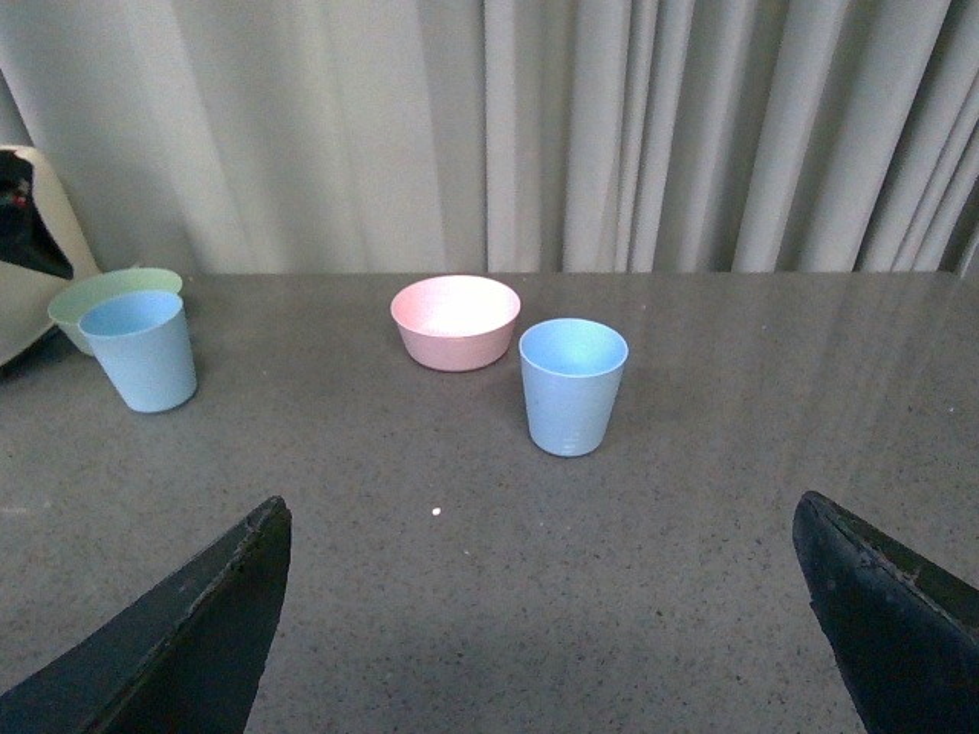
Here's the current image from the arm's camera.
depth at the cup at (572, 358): 18.9 in
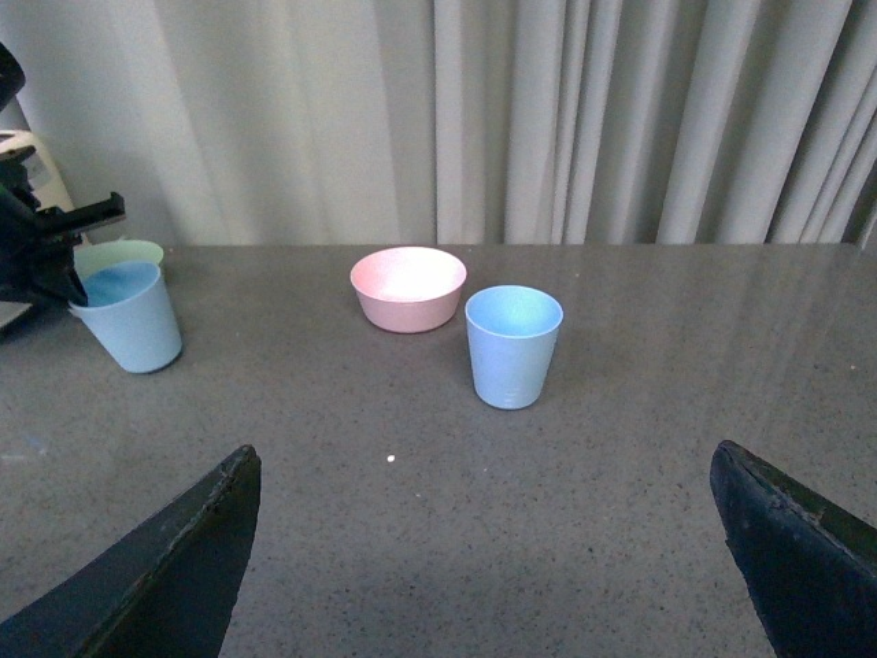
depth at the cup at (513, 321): 18.9 in
